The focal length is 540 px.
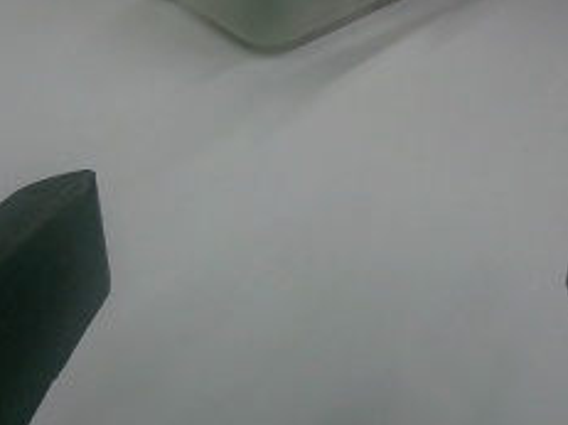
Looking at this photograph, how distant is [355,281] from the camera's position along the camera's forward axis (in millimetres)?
170

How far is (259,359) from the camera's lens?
0.153 m

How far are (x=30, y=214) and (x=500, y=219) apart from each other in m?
0.153

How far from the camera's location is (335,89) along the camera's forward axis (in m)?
0.244

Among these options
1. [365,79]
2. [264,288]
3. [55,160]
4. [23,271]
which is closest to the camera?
[23,271]

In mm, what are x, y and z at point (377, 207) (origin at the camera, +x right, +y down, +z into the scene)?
(34, -2, 191)

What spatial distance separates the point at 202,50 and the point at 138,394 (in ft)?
0.605

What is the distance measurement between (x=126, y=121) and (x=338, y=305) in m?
0.133

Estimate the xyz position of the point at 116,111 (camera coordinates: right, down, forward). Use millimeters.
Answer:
(-75, -46, 244)

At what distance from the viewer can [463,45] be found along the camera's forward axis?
0.862 ft

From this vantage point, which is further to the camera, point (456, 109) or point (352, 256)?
point (456, 109)

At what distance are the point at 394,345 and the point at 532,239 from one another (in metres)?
0.064

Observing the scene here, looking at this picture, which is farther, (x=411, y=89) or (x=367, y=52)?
(x=367, y=52)

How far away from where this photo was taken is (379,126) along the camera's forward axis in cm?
22.3

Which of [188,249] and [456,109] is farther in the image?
[456,109]

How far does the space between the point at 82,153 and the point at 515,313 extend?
0.176 meters

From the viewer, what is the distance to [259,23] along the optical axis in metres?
0.254

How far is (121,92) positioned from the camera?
0.255 m

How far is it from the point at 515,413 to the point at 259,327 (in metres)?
0.074

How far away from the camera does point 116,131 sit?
234 millimetres

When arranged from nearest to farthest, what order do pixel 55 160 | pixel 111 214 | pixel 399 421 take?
pixel 399 421
pixel 111 214
pixel 55 160

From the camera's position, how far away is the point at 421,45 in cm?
26.5

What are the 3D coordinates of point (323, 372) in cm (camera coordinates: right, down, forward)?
(1.1, 4.5, 14.9)
